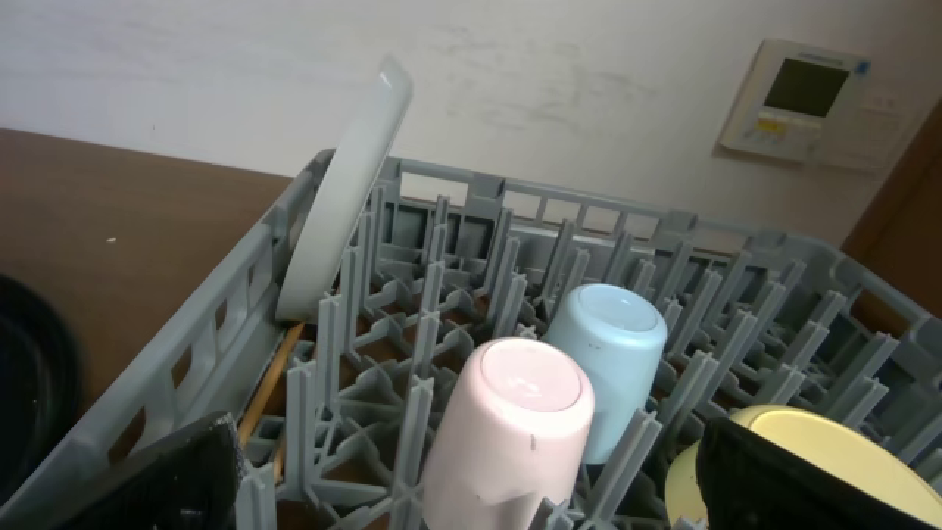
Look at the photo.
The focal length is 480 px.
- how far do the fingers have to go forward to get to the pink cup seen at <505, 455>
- 6.6 centimetres
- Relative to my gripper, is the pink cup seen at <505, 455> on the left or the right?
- right
